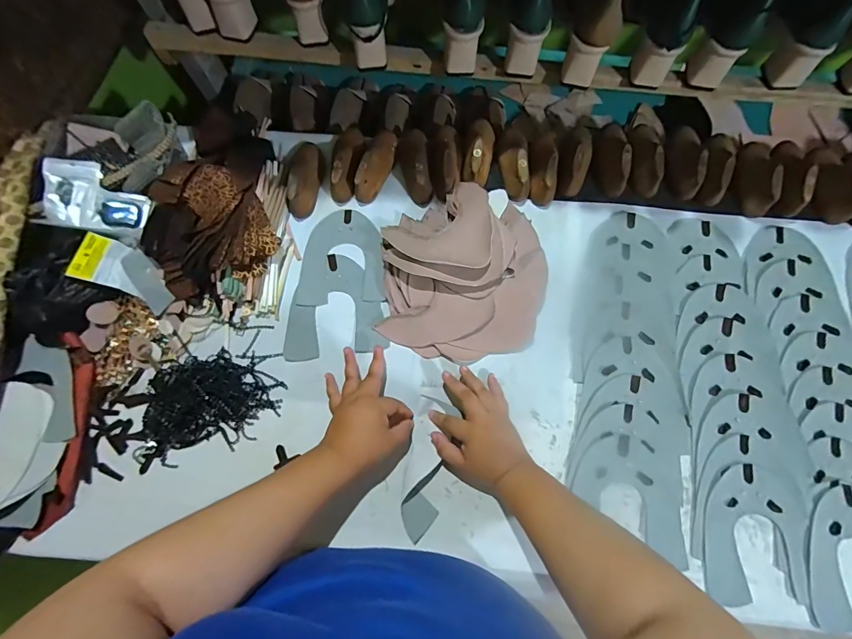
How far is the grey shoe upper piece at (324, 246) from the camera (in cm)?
64.2
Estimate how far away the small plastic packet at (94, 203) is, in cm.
60.7
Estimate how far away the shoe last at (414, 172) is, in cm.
66.3
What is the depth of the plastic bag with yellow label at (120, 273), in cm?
57.7
